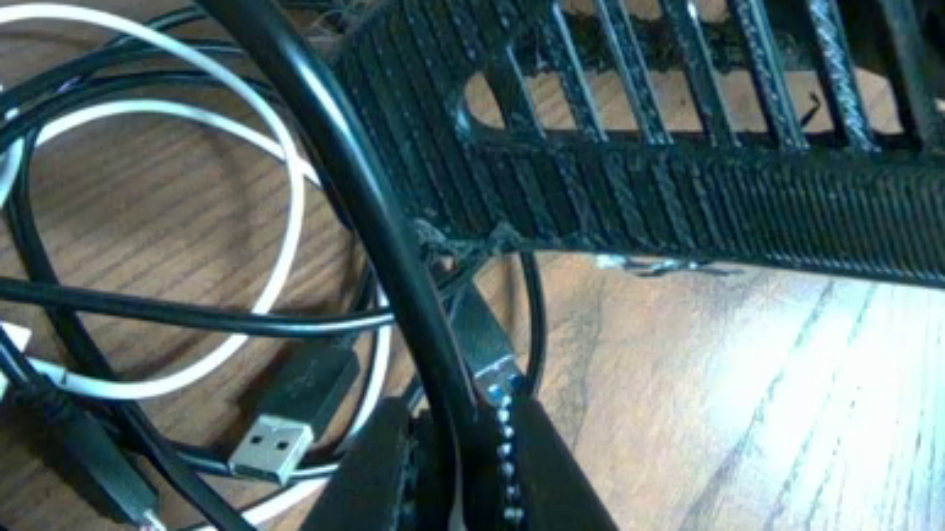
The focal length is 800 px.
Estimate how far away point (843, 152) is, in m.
0.06
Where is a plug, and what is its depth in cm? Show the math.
Position in the image: (312, 385)
Endpoints: (265, 392), (322, 430)
Apparent size = √((322 − 265)² + (430 − 392)²) = 69 px
Physical size ≈ 1.5 cm
Depth = focal length × physical size / apparent size = 800 × 1.5 / 69 = 17.4 cm
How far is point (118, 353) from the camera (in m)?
0.17
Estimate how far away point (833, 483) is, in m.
0.25
